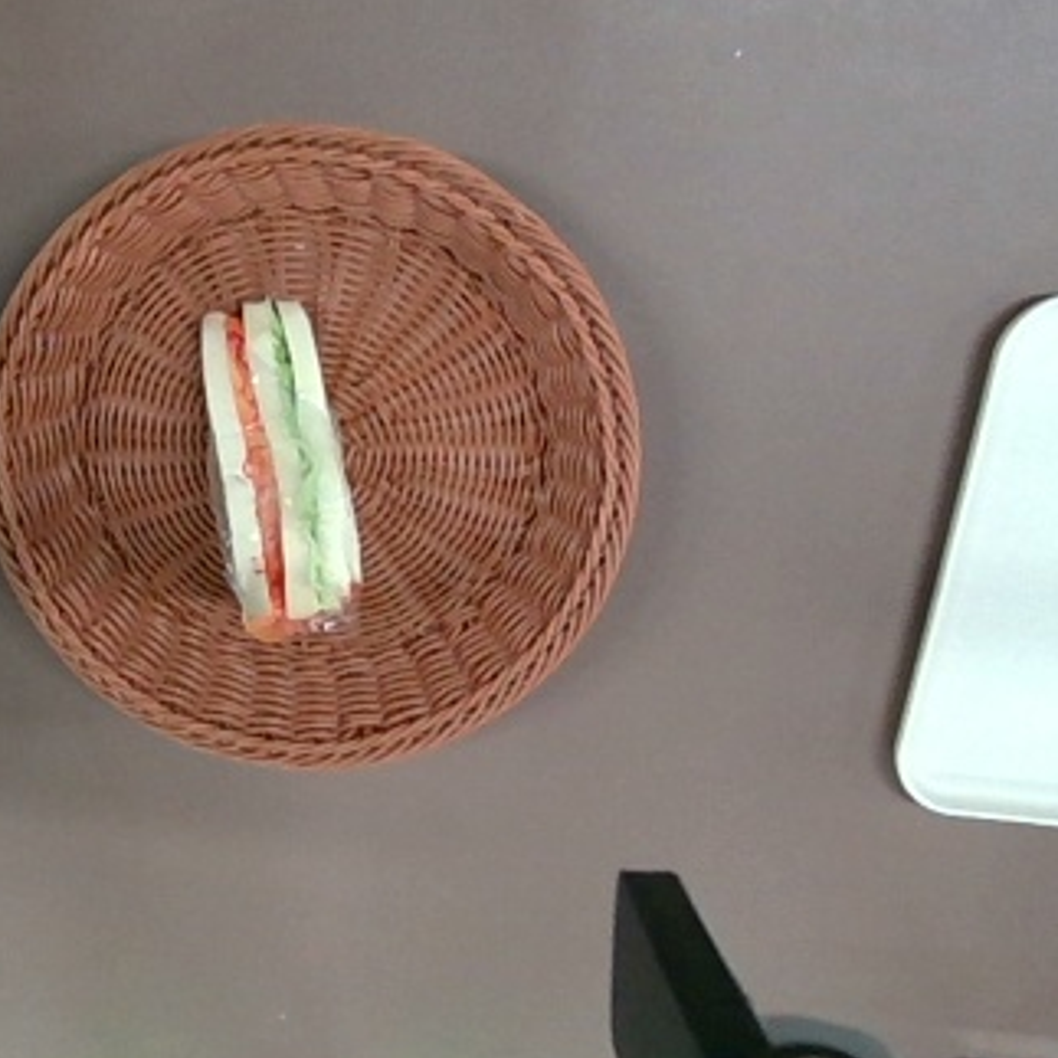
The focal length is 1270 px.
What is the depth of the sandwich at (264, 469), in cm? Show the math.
True size ≈ 5.2 cm
Edges: (217, 476), (341, 460)
Size in pixels = √((341 − 217)² + (476 − 460)²) = 125 px
Depth = focal length × true size / size in pixels = 1270 × 5.2 / 125 = 52.8 cm
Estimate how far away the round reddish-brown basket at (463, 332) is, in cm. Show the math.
True size ≈ 29.0 cm
Edges: (76, 214), (542, 680)
Size in pixels = √((542 − 76)² + (680 − 214)²) = 659 px
Depth = focal length × true size / size in pixels = 1270 × 29.0 / 659 = 55.9 cm
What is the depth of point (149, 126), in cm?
57.6
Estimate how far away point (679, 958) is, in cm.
12.4
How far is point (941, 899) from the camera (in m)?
0.663
